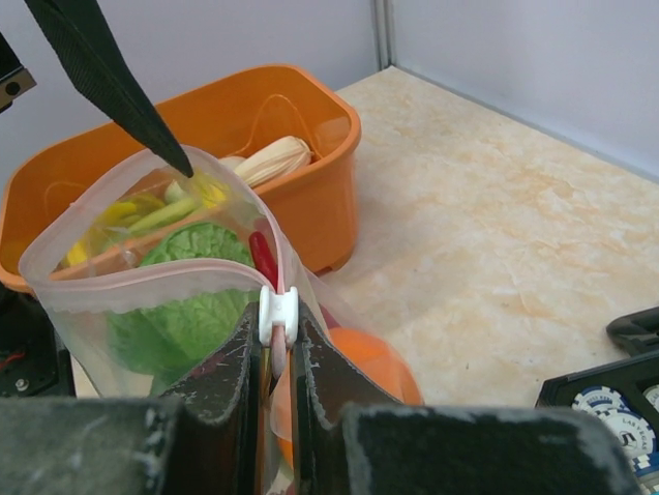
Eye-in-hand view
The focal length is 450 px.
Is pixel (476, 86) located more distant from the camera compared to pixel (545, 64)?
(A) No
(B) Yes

B

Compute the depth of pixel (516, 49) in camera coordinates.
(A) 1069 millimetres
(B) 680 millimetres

B

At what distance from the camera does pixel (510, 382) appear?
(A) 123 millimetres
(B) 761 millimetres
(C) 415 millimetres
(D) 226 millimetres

C

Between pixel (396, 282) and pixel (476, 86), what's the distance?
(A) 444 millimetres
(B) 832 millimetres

A

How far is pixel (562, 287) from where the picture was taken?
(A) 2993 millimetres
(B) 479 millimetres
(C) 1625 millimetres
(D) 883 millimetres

B

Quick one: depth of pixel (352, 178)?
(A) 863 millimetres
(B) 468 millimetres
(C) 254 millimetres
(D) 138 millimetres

B

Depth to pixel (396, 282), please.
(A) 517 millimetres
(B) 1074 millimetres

A

